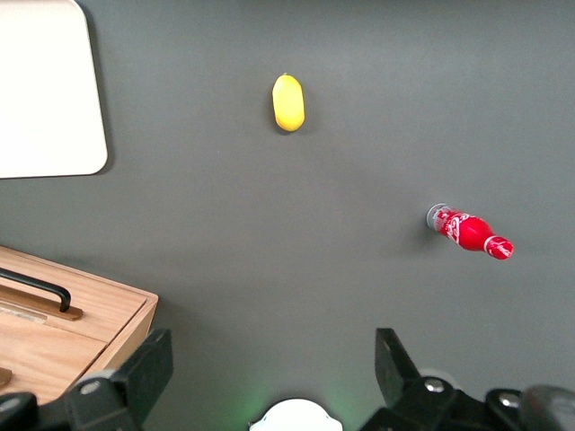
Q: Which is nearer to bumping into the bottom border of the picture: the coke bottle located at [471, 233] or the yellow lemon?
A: the coke bottle
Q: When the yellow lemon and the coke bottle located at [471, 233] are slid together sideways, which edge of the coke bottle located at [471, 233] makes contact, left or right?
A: left
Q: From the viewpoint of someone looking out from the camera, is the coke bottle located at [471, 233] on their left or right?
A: right
